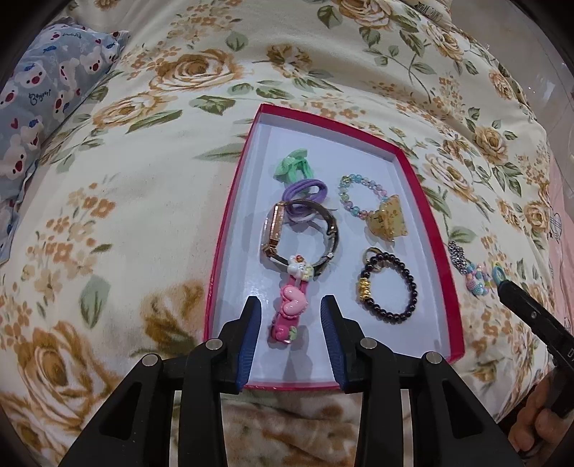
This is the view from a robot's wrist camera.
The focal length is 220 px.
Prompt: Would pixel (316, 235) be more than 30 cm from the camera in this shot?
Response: nope

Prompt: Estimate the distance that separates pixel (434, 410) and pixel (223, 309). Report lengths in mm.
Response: roughly 132 mm

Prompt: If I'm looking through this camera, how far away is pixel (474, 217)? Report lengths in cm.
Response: roughly 29.2 cm

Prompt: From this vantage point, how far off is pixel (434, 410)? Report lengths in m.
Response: roughly 0.042 m

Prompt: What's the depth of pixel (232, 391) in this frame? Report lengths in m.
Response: roughly 0.063 m

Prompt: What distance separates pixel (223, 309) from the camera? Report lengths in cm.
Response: roughly 14.0 cm

